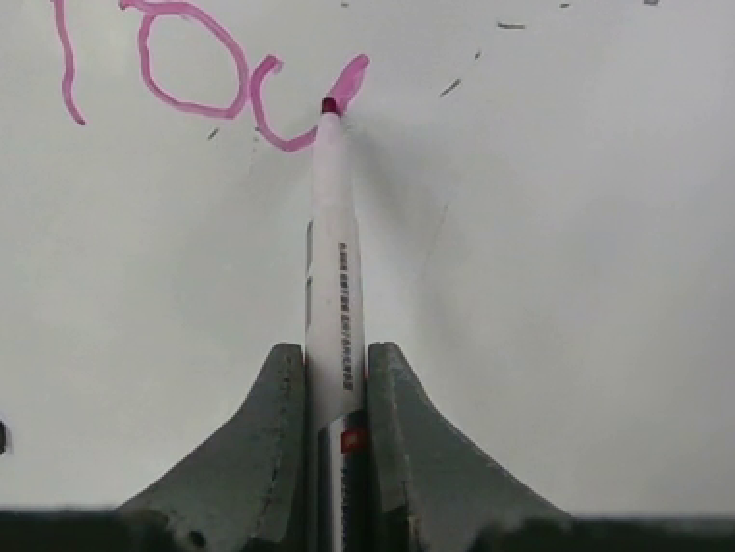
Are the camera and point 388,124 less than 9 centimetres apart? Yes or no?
No.
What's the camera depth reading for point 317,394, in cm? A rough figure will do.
The camera depth at point 317,394 is 12 centimetres.
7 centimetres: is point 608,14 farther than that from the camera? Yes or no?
Yes.
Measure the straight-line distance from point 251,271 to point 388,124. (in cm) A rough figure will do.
distance from point 251,271 to point 388,124 is roughly 6 centimetres
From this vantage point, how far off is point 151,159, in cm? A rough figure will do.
The image puts point 151,159 at a depth of 20 centimetres.
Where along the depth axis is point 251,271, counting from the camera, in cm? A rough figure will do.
From the viewpoint of this photo, point 251,271 is 21 centimetres away.
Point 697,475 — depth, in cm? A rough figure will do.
In camera coordinates, point 697,475 has a depth of 20 centimetres.
